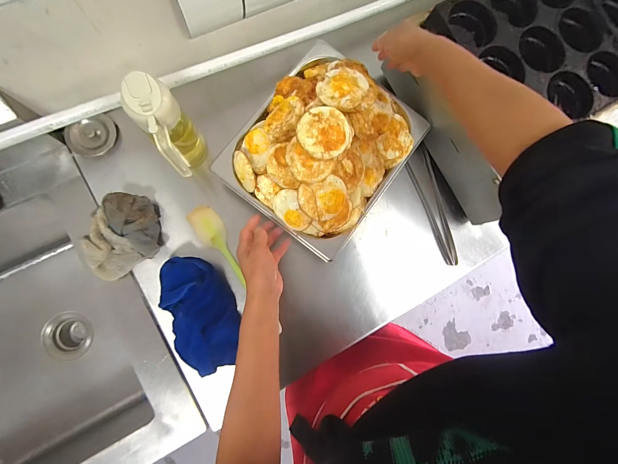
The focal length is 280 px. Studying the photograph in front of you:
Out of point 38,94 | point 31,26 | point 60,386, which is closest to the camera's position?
point 31,26

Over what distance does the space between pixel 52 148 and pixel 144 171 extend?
14.2cm

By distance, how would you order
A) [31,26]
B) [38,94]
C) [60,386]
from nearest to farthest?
[31,26] → [38,94] → [60,386]

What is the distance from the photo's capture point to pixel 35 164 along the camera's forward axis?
0.48 metres

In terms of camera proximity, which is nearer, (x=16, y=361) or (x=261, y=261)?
(x=261, y=261)

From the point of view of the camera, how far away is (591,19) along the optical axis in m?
0.46

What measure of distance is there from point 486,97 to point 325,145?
0.611ft

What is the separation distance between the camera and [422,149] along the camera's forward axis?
571 millimetres

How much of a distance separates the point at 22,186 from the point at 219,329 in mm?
419

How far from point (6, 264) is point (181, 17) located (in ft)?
2.31

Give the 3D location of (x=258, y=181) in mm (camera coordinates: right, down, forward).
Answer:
(-81, -81, 454)

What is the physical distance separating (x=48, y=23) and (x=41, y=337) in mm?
660

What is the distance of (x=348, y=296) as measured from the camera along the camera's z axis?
53.4 centimetres

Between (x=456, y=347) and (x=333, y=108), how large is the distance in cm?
128.7

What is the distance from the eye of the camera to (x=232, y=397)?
34.2cm

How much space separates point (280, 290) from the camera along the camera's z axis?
1.337 feet

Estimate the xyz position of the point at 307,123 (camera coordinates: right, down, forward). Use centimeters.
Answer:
(-0.2, -14.5, 37.8)

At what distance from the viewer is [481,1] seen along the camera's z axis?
434 millimetres

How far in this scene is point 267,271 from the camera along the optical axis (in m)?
0.39

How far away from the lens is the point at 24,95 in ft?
1.40

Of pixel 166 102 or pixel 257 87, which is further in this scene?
pixel 257 87

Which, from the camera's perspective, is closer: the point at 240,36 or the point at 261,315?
the point at 261,315

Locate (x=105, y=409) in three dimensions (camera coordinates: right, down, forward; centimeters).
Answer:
(-47.2, 41.2, 65.6)
